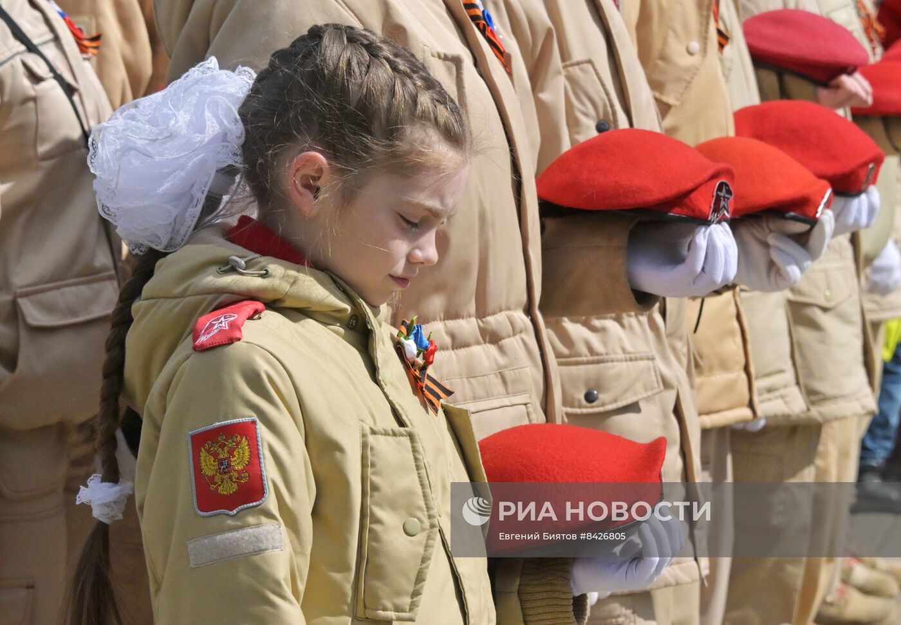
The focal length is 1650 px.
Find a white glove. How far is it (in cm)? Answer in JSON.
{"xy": [681, 259], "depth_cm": 169.6}
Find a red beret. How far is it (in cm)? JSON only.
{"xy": [638, 176], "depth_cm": 165.0}
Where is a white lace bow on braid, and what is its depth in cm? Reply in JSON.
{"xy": [168, 156], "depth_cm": 132.0}
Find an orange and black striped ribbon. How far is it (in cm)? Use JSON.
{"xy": [423, 379], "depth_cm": 139.2}
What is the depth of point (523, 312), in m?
1.655
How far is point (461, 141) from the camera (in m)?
1.335
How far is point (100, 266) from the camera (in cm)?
161.4
